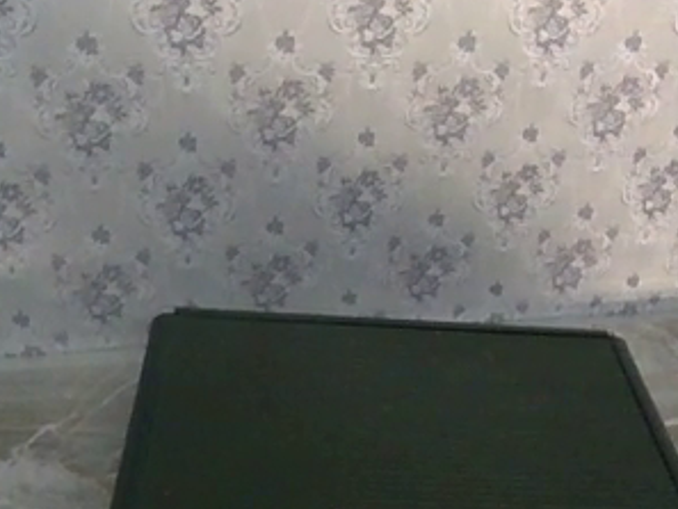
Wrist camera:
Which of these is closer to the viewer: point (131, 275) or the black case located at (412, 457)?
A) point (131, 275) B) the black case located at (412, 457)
B)

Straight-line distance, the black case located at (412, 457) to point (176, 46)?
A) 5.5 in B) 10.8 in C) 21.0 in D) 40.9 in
B)

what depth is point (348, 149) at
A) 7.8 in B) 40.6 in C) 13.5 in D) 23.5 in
D)

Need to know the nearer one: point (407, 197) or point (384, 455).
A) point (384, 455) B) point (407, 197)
A)

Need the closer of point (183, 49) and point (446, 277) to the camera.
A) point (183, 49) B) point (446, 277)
A)

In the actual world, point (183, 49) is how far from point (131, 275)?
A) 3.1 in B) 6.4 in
B)

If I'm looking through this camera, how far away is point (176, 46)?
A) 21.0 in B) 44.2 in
A)

